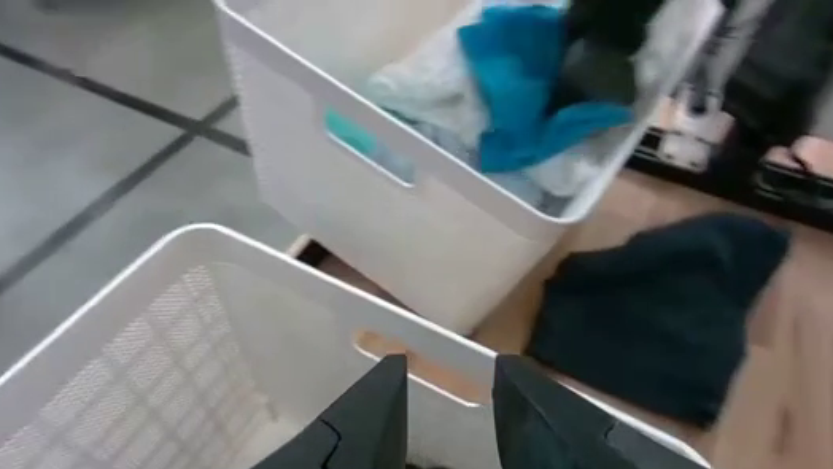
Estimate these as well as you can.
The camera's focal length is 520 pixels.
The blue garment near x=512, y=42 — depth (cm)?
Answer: Around 38.4 cm.
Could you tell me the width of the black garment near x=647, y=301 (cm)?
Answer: It measures about 17.8 cm.
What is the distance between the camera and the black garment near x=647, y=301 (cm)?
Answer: About 49.6 cm.
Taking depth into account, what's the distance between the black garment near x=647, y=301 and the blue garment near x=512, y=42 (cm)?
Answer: Just about 27.3 cm.
